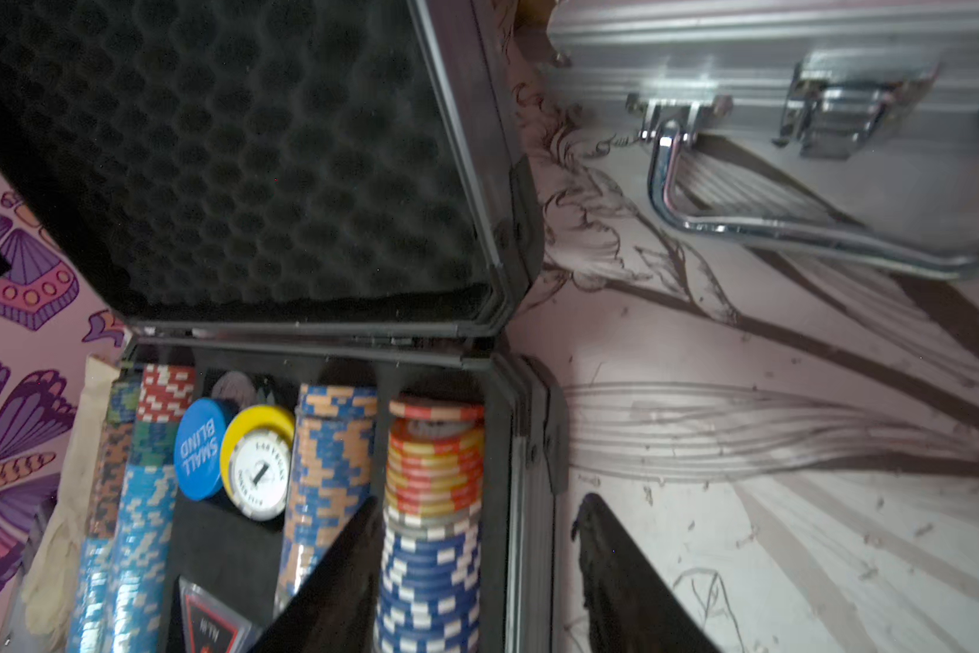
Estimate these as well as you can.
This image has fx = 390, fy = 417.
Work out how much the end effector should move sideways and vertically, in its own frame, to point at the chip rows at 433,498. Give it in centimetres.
1.6 centimetres left, 2.8 centimetres down
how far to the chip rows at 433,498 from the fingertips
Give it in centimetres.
4.2 centimetres
